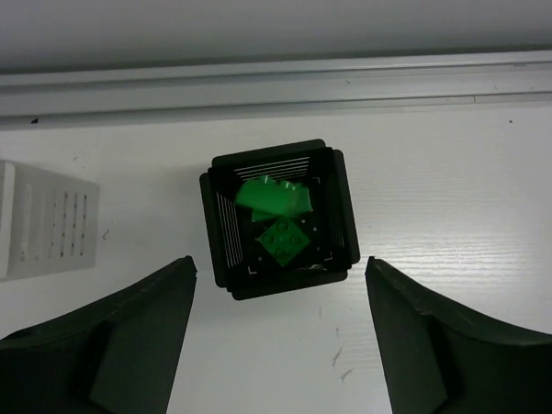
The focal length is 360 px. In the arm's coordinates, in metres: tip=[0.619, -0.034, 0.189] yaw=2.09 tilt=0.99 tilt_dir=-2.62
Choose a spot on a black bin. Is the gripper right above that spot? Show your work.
Black bin: at (278, 220)
Spot straight below the gripper: (287, 265)
Gap right in the picture ≈ -0.007 m
Gap up in the picture ≈ 0.036 m
Picture right, in the arm's axes = (cos(yaw), sin(yaw)) = (cos(2.09), sin(2.09)) = (-0.496, 0.868)
Picture up, in the arm's axes = (-sin(yaw), cos(yaw)) = (-0.868, -0.496)
Move = gap right · picture right + gap up · picture up = -0.007 · (-0.496, 0.868) + 0.036 · (-0.868, -0.496) = (-0.028, -0.024) m
New position = tip + move = (0.619, -0.034) + (-0.028, -0.024) = (0.591, -0.058) m
Length of the move = √((-0.028)² + (-0.024)²) = 0.037 m
Lined up (within 0.02 m)? 0.037 ≥ 0.02, so no
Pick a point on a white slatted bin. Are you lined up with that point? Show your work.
White slatted bin: at (44, 220)
Spot straight below the gripper: (287, 265)
Gap right in the picture ≈ -0.167 m
Gap up in the picture ≈ 0.032 m
Picture right, in the arm's axes = (cos(yaw), sin(yaw)) = (cos(2.09), sin(2.09)) = (-0.496, 0.868)
Picture up, in the arm's axes = (-sin(yaw), cos(yaw)) = (-0.868, -0.496)
Move = gap right · picture right + gap up · picture up = -0.167 · (-0.496, 0.868) + 0.032 · (-0.868, -0.496) = (0.055, -0.161) m
New position = tip + move = (0.619, -0.034) + (0.055, -0.161) = (0.674, -0.195) m
Length of the move = √(0.055² + (-0.161)²) = 0.170 m
Lined up (within 0.02 m)? 0.170 ≥ 0.02, so no
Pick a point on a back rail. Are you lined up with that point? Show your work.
Back rail: at (292, 87)
Spot straight below the gripper: (287, 265)
Gap right in the picture ≈ 0.006 m
Gap up in the picture ≈ 0.167 m
Picture right, in the arm's axes = (cos(yaw), sin(yaw)) = (cos(2.09), sin(2.09)) = (-0.496, 0.868)
Picture up, in the arm's axes = (-sin(yaw), cos(yaw)) = (-0.868, -0.496)
Move = gap right · picture right + gap up · picture up = 0.006 · (-0.496, 0.868) + 0.167 · (-0.868, -0.496) = (-0.148, -0.078) m
New position = tip + move = (0.619, -0.034) + (-0.148, -0.078) = (0.471, -0.112) m
Length of the move = √((-0.148)² + (-0.078)²) = 0.167 m
Lined up (within 0.02 m)? 0.167 ≥ 0.02, so no
